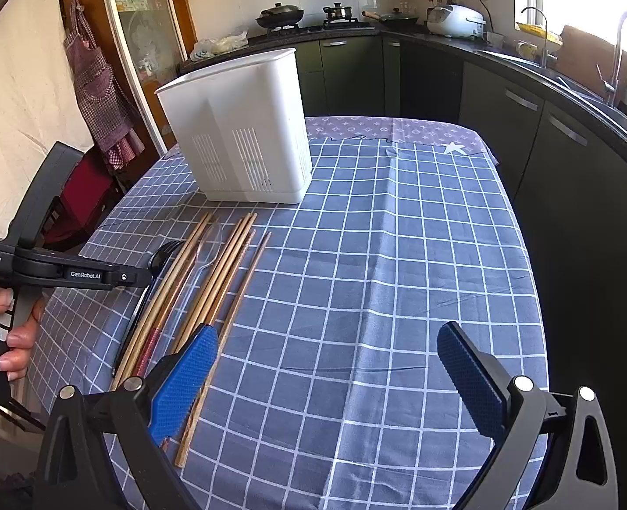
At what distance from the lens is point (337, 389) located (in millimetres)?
164

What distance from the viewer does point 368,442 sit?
13.7cm

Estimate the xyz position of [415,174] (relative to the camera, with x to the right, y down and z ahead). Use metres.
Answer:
(0.121, -0.097, 0.297)

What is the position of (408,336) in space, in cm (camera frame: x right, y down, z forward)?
(6.8, 5.9, 17.9)

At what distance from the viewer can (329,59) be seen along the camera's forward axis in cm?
134.7

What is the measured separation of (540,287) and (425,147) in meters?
0.63

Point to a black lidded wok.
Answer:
[280,12]

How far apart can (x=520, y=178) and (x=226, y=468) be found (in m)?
0.90

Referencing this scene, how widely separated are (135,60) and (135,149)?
47.2cm

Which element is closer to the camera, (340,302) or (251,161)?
(340,302)

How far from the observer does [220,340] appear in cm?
19.4

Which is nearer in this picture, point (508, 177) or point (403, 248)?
point (403, 248)

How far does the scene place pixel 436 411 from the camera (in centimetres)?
14.1

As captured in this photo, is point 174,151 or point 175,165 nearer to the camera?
point 175,165

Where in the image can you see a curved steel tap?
(616, 60)

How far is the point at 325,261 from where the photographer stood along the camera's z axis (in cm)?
23.4

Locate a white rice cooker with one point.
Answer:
(453, 20)

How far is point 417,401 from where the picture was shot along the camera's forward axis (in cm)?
14.9

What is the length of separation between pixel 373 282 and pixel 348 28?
1.75 metres

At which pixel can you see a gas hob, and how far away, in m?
[323,27], 1.303 m

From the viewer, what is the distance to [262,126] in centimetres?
21.7
